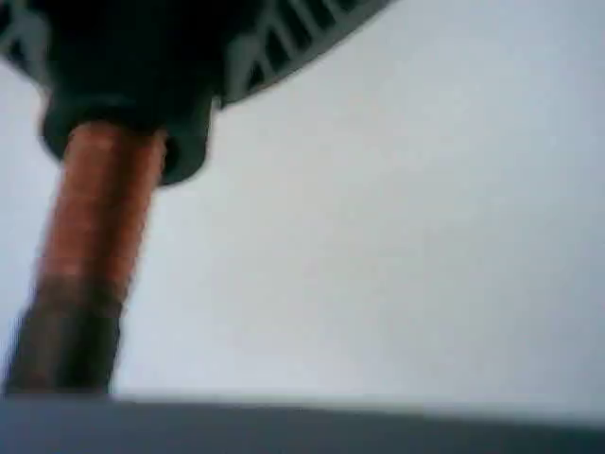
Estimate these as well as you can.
how far away is pixel (x=213, y=394) from the camera in this shot
A) 19.0 centimetres B) 30.7 centimetres
=> A
Tell me the distance from the camera to pixel (x=216, y=395).
A) 19.0 centimetres B) 12.9 centimetres C) 8.7 centimetres D) 5.9 centimetres
=> A
How far apart are pixel (x=2, y=254) and pixel (x=216, y=395) in real space, point to point?
A) 11.8 centimetres B) 20.9 centimetres
=> A
